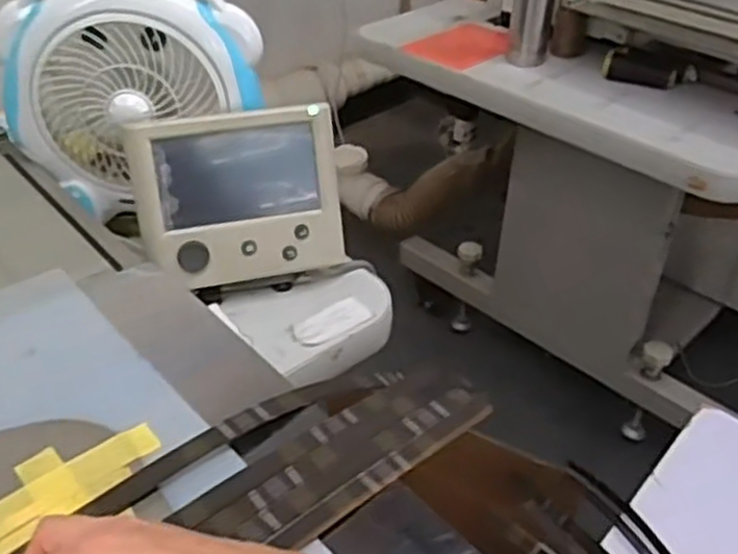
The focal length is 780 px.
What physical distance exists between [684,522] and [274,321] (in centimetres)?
50.5

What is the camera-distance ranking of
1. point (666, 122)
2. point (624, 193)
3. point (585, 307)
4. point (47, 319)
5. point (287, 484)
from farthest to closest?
1. point (585, 307)
2. point (624, 193)
3. point (666, 122)
4. point (47, 319)
5. point (287, 484)

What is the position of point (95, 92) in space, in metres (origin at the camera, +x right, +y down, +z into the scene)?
(-0.267, -0.180, 0.757)

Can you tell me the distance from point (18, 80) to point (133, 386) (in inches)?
15.24

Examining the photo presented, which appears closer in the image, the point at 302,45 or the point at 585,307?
the point at 585,307

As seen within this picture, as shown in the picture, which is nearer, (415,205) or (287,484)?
(287,484)

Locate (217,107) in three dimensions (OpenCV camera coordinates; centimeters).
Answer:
(-15.2, -17.0, 77.7)

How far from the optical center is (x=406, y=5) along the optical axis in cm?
265.8

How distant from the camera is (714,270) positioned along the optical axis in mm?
1792

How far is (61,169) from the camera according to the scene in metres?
0.800

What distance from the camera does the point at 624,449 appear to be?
5.510 ft

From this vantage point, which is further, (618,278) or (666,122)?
(618,278)

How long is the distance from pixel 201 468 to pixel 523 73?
1.029 metres

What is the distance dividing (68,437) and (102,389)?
49mm

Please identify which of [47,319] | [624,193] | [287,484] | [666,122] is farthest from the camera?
[624,193]

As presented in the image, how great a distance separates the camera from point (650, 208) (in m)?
1.386

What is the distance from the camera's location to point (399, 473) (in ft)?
1.590

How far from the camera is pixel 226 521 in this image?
441 mm

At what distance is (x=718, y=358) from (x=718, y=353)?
0.012m

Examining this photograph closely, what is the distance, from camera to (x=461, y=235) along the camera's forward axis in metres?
2.510

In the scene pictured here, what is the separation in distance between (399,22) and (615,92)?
0.462m

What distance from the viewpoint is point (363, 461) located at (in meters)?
0.483

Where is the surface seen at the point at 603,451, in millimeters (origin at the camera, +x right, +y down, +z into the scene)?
(525, 391, 1737)
